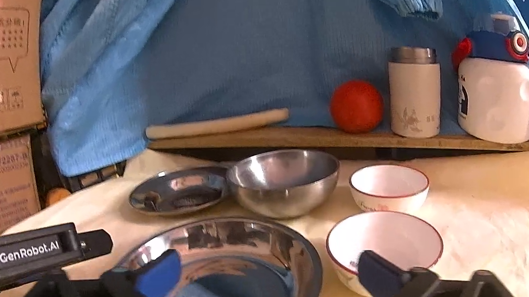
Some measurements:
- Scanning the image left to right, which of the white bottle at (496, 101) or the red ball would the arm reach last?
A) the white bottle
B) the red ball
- A
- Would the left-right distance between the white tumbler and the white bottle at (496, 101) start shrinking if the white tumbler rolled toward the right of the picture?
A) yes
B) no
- A
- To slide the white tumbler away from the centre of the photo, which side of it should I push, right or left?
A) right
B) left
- B
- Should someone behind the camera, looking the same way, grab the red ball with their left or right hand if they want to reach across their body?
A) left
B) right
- A
